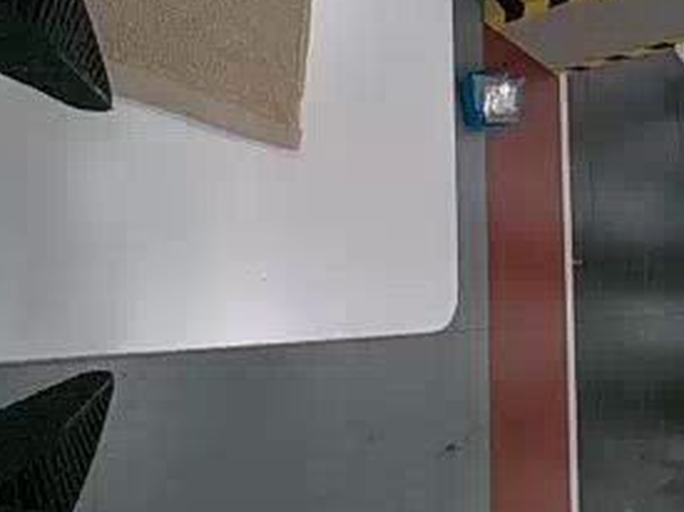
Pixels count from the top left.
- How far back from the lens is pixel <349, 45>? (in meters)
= 0.424
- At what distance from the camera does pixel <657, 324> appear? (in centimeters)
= 418.7
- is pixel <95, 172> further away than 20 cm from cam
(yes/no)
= Yes
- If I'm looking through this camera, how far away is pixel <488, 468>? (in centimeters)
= 217.9
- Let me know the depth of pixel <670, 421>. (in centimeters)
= 428.9
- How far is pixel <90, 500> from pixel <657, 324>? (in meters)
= 4.269
